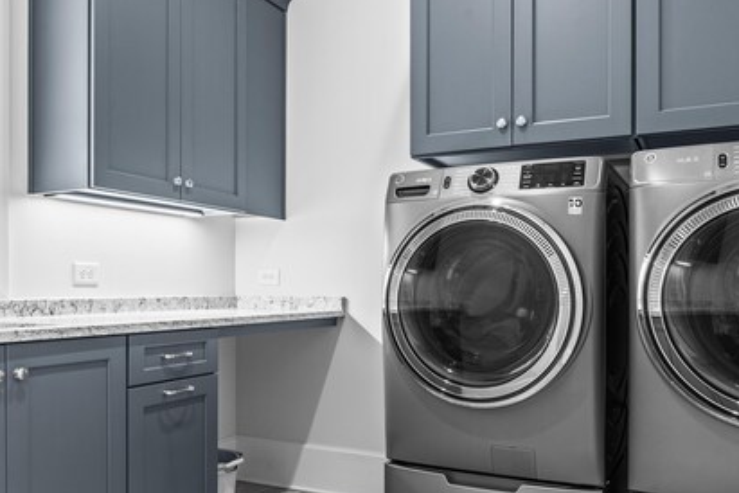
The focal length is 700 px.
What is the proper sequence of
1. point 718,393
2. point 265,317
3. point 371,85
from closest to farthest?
point 718,393 → point 265,317 → point 371,85

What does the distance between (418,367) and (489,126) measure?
3.04ft

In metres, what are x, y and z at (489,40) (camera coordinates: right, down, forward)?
(0.43, -0.74, 2.61)

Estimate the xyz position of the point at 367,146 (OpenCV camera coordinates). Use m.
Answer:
(-0.01, -0.49, 3.47)

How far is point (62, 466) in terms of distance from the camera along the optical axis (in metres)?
1.90

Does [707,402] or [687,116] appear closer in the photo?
[707,402]

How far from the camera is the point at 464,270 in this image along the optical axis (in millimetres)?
2306

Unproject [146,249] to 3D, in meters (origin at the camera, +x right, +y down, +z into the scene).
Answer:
(-1.02, 0.01, 3.14)

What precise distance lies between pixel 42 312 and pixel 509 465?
1777mm

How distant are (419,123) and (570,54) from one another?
58cm

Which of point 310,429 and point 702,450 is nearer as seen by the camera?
point 702,450

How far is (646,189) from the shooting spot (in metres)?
2.07

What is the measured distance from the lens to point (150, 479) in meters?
2.20

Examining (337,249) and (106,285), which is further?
(337,249)

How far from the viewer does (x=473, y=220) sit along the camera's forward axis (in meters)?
2.28

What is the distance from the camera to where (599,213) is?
2.15 meters

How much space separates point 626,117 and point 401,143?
3.98ft

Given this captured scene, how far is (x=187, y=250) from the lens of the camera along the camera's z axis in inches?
134

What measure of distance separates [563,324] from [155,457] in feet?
4.49

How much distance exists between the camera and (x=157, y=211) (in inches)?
125

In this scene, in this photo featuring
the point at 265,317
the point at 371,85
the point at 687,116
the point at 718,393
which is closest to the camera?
the point at 718,393

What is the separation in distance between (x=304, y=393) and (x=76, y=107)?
179 cm

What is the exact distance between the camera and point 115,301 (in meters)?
2.91
